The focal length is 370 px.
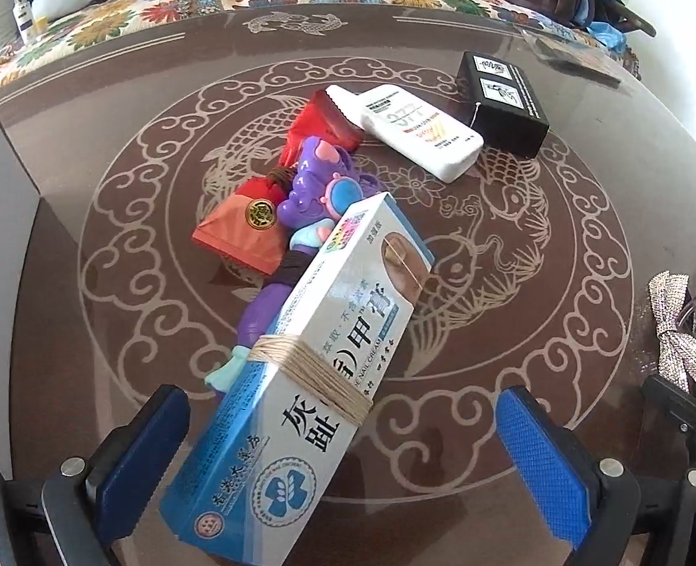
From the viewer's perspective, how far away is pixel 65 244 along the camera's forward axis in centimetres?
16.4

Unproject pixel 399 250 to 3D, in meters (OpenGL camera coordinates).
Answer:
(0.020, 0.013, -0.141)

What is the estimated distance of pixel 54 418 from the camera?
0.118 m

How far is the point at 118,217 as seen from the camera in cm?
17.7

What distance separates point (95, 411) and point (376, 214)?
14.6 cm

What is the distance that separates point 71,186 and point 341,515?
0.246m

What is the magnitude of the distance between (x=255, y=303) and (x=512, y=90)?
0.793 ft

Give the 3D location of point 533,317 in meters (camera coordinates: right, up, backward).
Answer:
(0.096, -0.018, -0.171)

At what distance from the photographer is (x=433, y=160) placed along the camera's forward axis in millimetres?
201

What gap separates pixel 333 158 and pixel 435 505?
156 millimetres

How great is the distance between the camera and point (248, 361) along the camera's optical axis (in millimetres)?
111

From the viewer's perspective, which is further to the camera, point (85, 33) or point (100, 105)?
point (85, 33)

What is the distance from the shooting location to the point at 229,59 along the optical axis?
0.277 meters

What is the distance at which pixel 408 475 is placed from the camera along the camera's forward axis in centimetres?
12.9

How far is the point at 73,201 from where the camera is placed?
0.592 feet

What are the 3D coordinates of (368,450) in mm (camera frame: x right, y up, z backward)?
(8, -66, -133)

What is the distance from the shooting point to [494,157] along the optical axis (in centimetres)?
23.4

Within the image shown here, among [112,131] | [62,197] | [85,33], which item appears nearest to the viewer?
[62,197]

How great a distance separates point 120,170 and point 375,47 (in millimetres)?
265

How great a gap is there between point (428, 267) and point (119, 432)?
0.419 ft

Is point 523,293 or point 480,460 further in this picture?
point 523,293

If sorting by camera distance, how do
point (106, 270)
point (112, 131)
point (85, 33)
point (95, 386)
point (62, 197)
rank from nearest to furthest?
point (95, 386), point (106, 270), point (62, 197), point (112, 131), point (85, 33)

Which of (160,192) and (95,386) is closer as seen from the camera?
(95,386)
